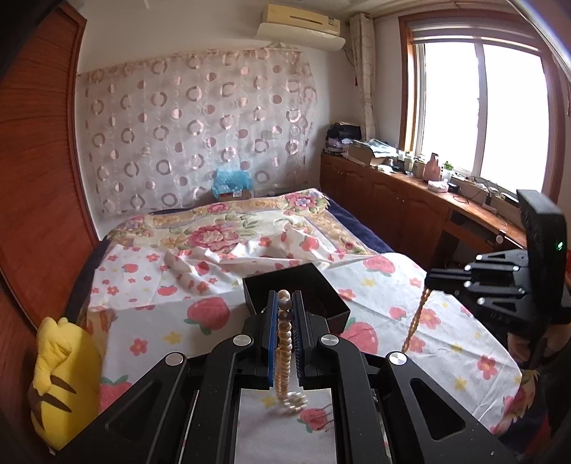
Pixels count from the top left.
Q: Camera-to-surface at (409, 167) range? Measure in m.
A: about 1.61 metres
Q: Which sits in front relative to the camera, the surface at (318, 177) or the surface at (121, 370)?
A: the surface at (121, 370)
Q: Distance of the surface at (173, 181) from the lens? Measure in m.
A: about 1.80 metres
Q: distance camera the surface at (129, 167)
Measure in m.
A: about 1.54 metres
